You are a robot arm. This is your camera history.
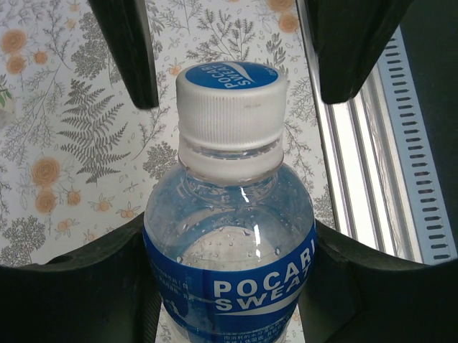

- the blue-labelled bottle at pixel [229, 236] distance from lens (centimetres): 7.8
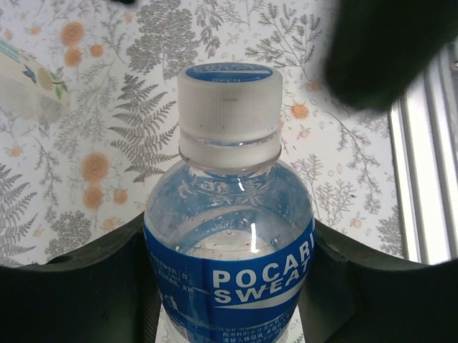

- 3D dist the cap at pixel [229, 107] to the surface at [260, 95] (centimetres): 0.8
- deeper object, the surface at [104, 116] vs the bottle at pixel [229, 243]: surface at [104, 116]
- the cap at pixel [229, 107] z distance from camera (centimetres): 6.8
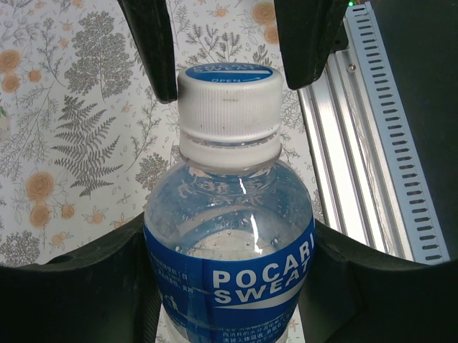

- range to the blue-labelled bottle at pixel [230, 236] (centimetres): 7.9
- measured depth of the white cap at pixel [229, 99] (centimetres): 6.7
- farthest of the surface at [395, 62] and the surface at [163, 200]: surface at [395, 62]
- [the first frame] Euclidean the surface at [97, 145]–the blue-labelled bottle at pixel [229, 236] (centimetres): 35.6
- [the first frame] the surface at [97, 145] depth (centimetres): 38.1
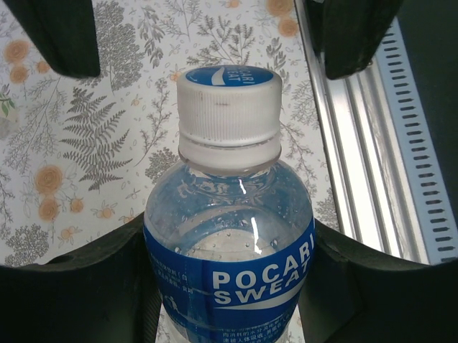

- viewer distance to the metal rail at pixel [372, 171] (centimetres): 35.2
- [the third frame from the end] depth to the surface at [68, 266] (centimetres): 6.6
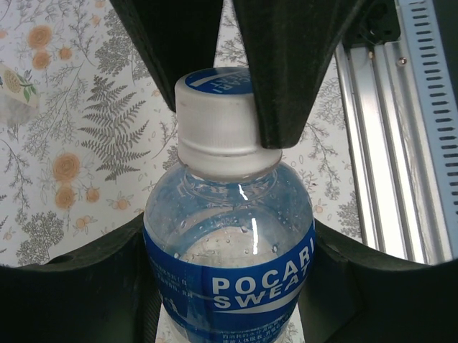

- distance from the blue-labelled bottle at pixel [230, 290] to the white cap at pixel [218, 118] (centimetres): 4.7
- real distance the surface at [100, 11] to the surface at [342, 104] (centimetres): 38.0
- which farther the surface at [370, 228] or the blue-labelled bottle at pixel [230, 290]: surface at [370, 228]
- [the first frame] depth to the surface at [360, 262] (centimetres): 7.3
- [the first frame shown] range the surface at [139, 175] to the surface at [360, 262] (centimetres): 33.4
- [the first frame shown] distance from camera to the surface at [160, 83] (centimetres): 39.2
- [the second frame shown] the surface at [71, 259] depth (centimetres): 7.2
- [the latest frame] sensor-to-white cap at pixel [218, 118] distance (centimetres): 6.9
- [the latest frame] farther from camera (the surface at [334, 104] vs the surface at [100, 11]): surface at [100, 11]
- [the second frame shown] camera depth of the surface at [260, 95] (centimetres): 6.8
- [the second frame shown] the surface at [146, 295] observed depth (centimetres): 9.9
